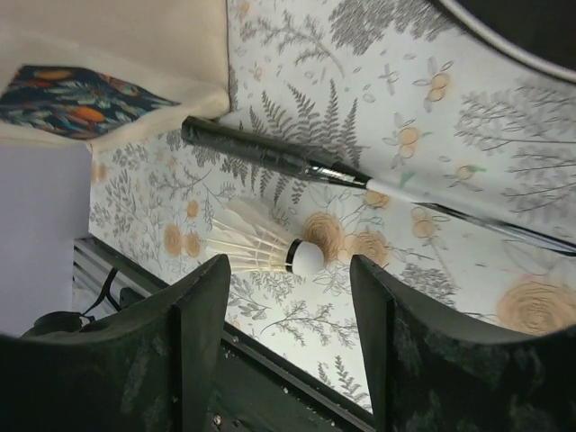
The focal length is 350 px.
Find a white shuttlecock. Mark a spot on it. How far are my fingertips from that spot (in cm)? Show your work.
Where the fingertips would meet: at (287, 265), depth ≈ 14.9 cm
White shuttlecock: at (256, 245), depth ≈ 26.3 cm
Forward = object depth - fingertip depth = 26.3 - 14.9 = 11.4 cm
Right of the fingertips ≈ -2.4 cm
Down from the fingertips ≈ 0.0 cm
Straight-line distance = √(forward² + right² + down²) = √(11.4² + (-2.4)² + 0.0²) = 11.6 cm
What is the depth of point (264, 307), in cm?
32.0
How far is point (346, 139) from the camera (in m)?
0.257
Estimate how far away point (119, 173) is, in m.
0.503
